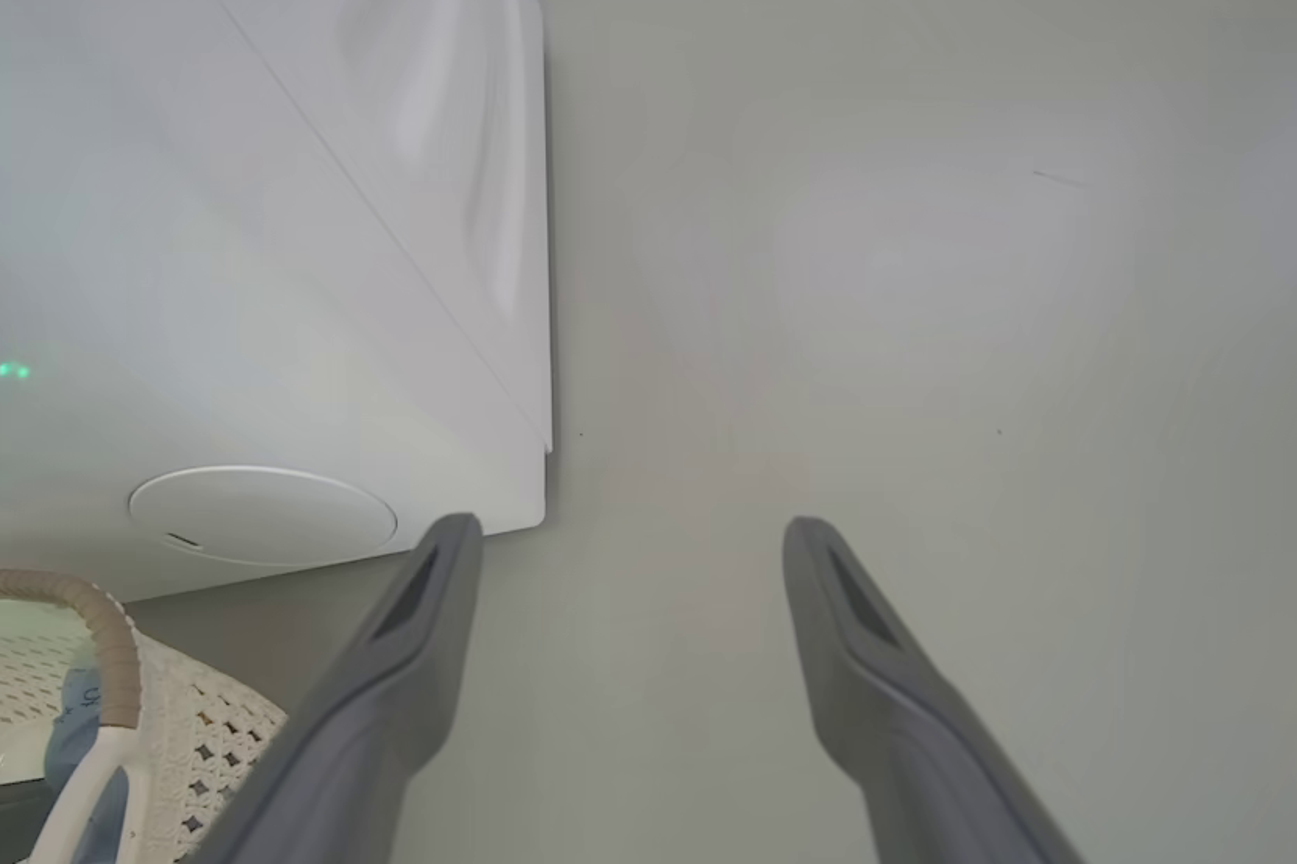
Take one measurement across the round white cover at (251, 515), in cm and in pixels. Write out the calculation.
True size ~ 10.9 cm
Endpoints: (128, 510), (396, 523)
Apparent size = sqrt((396 - 128)**2 + (523 - 510)**2) = 268 px
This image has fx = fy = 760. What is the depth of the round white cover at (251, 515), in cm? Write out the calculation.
Distance = focal length * true size / apparent size = 760 * 10.9 / 268 = 30.9 cm
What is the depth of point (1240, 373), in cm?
32.5
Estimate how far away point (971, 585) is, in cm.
31.8
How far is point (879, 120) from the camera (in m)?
0.46
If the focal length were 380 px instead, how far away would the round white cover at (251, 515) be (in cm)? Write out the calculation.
Distance = focal length * true size / apparent size = 380 * 10.9 / 268 = 15.5 cm
